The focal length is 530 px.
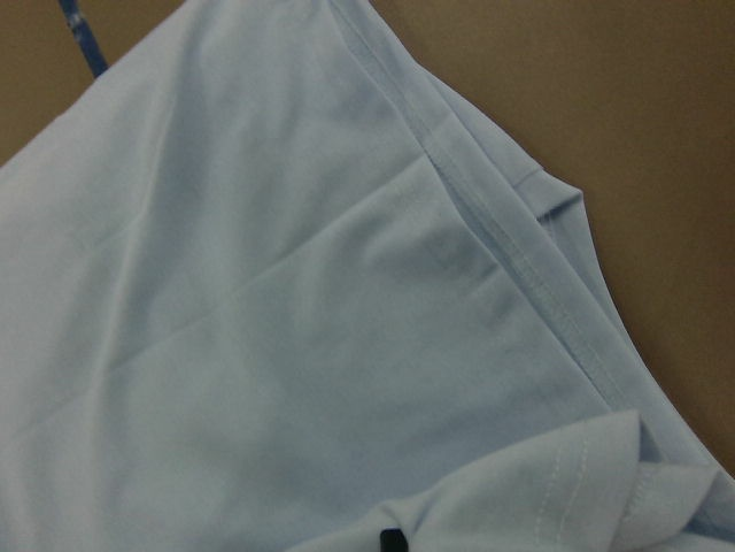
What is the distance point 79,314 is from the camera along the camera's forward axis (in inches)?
10.70

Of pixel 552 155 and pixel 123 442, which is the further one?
pixel 123 442

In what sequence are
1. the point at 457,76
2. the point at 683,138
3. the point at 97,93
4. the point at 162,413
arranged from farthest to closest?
the point at 97,93, the point at 162,413, the point at 457,76, the point at 683,138

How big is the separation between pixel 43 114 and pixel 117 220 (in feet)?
0.257

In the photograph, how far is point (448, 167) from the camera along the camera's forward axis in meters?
0.231

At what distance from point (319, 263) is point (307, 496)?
0.341 ft

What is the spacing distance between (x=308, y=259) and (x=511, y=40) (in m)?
0.130

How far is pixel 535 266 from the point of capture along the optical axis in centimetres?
22.0

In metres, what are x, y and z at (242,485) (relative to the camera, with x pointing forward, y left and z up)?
(0.245, 0.058, -0.098)

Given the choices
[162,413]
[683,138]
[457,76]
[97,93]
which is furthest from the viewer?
[97,93]

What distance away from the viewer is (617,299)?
0.213 meters

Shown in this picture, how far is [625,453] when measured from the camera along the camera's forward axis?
18.6 centimetres

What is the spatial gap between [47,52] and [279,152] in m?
0.152

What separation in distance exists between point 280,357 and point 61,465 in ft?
0.440

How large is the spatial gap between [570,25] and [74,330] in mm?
276

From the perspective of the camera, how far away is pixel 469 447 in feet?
0.732

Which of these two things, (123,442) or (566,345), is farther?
(123,442)

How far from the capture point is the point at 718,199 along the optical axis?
206 millimetres

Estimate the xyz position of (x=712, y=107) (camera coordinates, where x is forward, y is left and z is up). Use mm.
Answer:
(209, -136, 66)

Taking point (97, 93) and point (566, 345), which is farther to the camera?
point (97, 93)

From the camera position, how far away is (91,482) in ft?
0.873

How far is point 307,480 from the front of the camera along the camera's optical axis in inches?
9.36

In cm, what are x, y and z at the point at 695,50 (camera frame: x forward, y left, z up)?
(21.2, -13.1, 9.0)
